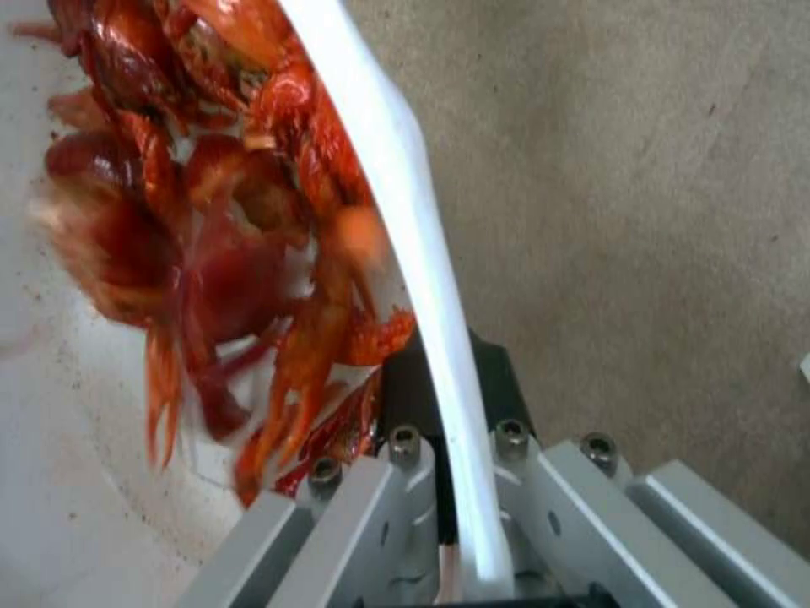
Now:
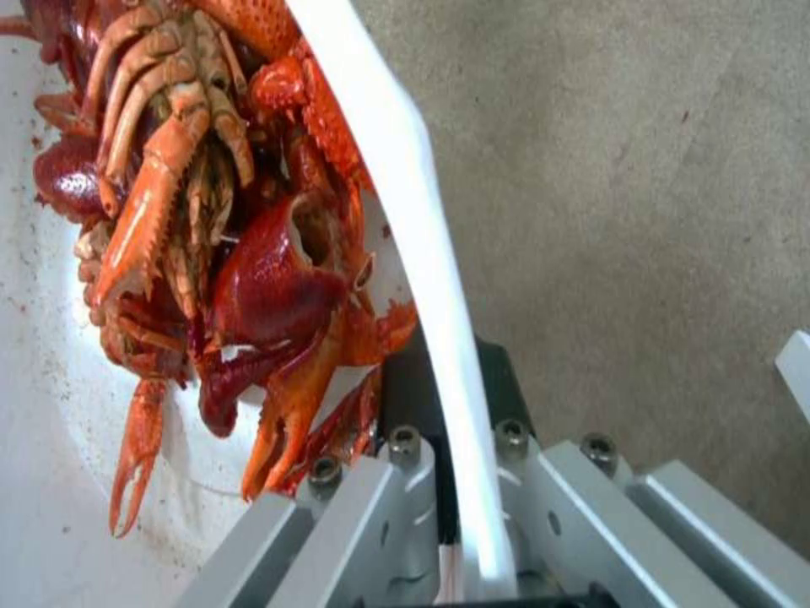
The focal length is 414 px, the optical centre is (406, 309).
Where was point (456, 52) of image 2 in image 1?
[475, 40]
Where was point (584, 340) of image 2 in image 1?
[600, 338]
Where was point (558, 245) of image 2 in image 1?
[575, 239]
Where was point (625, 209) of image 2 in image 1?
[646, 203]
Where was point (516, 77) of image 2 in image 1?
[537, 66]
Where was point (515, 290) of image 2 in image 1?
[531, 285]
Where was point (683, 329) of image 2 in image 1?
[703, 329]
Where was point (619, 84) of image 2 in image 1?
[643, 74]
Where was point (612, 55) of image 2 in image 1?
[636, 45]
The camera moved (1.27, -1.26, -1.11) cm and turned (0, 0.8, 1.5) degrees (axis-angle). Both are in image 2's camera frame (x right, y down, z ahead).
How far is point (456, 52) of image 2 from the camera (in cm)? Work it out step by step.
Same point in image 1: (475, 40)
Lens distortion: small, but non-square pixels can throw off triangulation
Depth by eye ≈ 69.1 cm
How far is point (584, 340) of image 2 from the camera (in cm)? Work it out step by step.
Same point in image 1: (600, 338)
Lens distortion: small
Corrected for the turn = (600, 338) rotated by (0, -0.8, -1.5) degrees = (594, 333)
Disparity in x = 594 - 584 = 10 px
Pixels from centre = 594 - 406 = 188 px
Depth = (focal length × move right - pixels from centre × move ahead) / disparity = (414 × 1.27 - 188 × (-1.11)) / 10 = (525.78 - (-208.68)) / 10 = 734.46 / 10 = 73.4 cm
